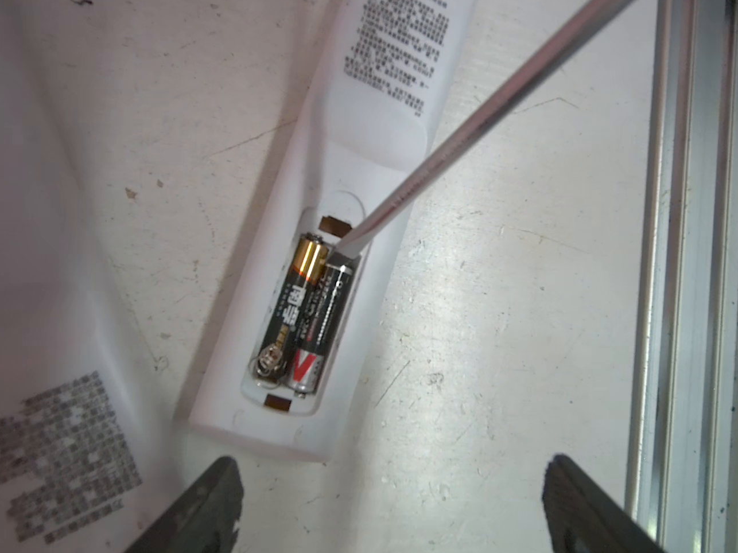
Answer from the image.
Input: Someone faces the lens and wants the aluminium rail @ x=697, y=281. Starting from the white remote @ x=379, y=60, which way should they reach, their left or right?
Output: left
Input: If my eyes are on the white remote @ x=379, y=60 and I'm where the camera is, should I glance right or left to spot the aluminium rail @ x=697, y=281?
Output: right
